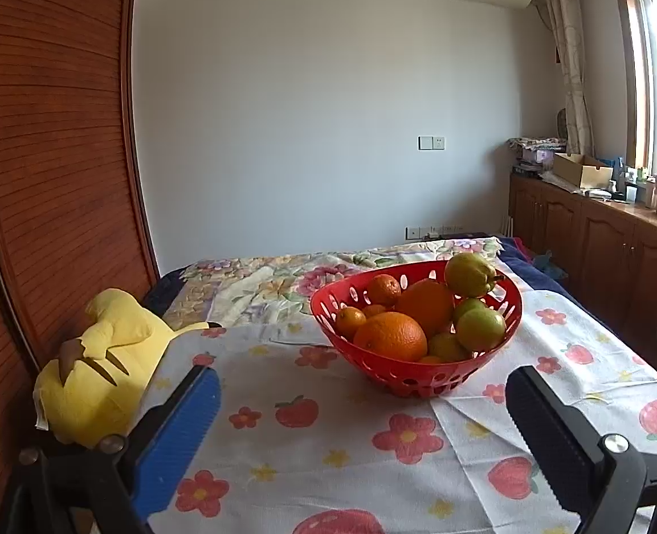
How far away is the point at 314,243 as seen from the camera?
7.509ft

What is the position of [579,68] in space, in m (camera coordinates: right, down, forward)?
(1.478, -1.226, 1.446)

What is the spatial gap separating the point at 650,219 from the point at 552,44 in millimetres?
1568

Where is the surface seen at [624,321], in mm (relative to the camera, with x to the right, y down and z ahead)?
(1342, 253, 1157)

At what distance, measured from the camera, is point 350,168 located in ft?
6.894

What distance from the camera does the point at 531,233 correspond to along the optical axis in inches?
76.61

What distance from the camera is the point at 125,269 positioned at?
1053mm

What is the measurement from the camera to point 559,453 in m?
0.065

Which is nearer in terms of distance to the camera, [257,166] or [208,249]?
[257,166]

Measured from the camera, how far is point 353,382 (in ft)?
1.314

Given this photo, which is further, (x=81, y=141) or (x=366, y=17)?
(x=366, y=17)

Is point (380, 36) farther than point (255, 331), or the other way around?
point (380, 36)

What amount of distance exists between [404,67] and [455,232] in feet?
3.798

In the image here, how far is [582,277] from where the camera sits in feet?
4.859

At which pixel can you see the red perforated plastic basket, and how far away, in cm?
[416, 347], 34.9 cm

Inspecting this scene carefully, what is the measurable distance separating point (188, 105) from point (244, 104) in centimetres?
36.3

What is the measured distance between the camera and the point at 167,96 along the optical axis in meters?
1.852

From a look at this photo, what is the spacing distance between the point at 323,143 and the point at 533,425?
2111 millimetres
